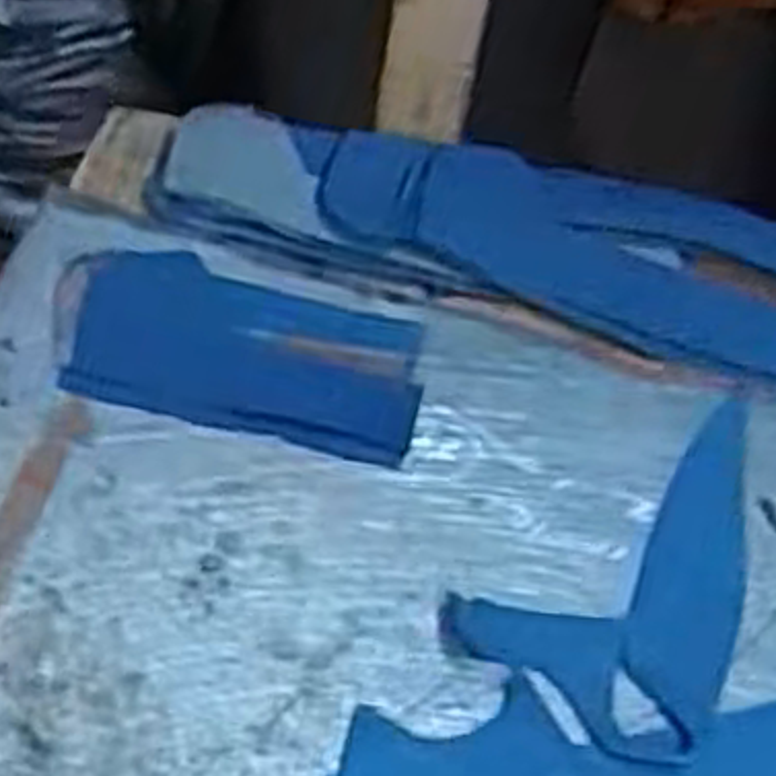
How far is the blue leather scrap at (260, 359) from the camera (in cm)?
57.0
